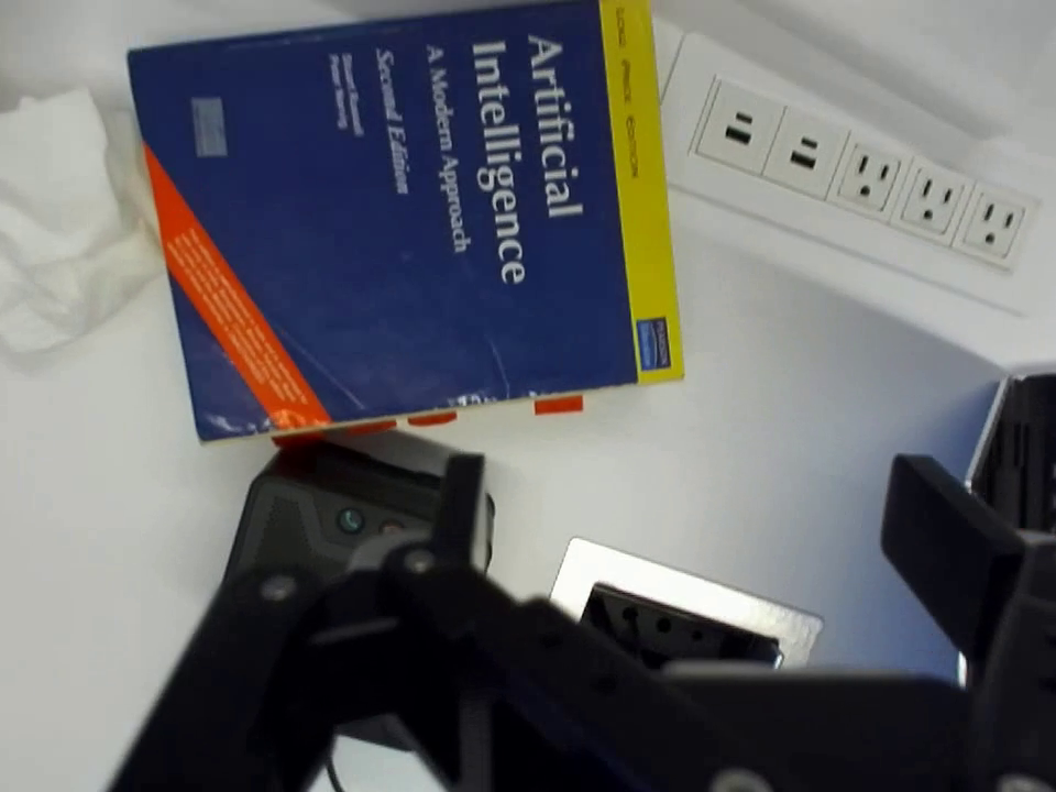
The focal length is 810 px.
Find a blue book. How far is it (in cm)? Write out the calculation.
Position in the image: (408, 221)
Edges: (164, 246), (665, 188)
Size in the image = √((665 - 164)² + (246 - 188)²) = 504 px
Real size ≈ 24.1 cm
Distance from the camera = focal length × real size / size in the image = 810 × 24.1 / 504 = 38.7 cm
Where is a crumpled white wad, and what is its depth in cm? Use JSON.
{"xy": [32, 221], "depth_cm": 37.2}
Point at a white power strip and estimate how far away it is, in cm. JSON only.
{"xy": [846, 180], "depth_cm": 44.3}
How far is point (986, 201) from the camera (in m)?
0.452
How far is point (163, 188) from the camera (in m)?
0.376
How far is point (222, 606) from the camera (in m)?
0.106
